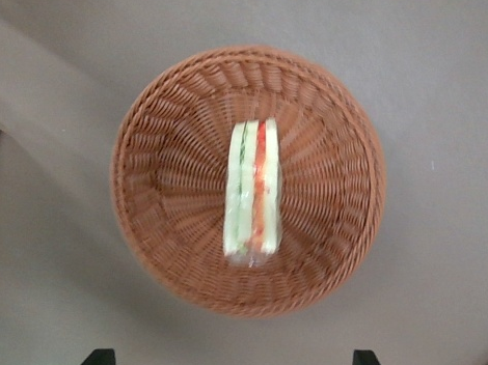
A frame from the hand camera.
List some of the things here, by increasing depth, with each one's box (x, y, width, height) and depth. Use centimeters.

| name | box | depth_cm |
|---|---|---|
| wrapped sandwich | [223, 118, 57, 148] | 36.8 |
| brown wicker basket | [112, 46, 273, 271] | 46.8 |

